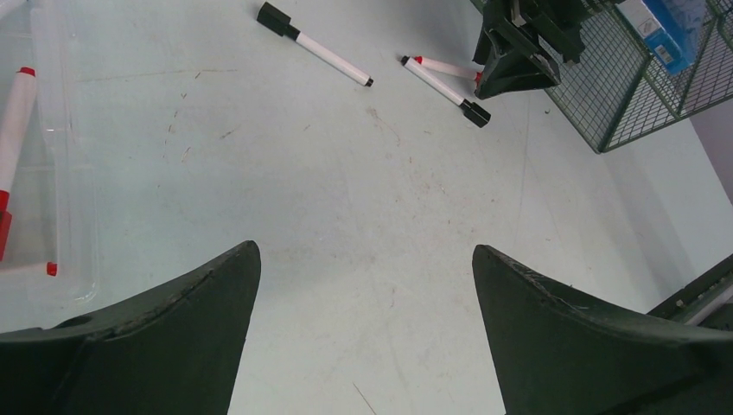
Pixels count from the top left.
If the black-capped white marker at [474, 112] and the red-capped marker at [22, 99] were packed in a box in reverse order from how the photo shows them, which side would the red-capped marker at [22, 99] be on, left or right?

right

Which side of the red-capped marker at [22, 99], left or right as the camera sees it, would you poke so that it slides farther from the black-capped white marker at [474, 112]?

right

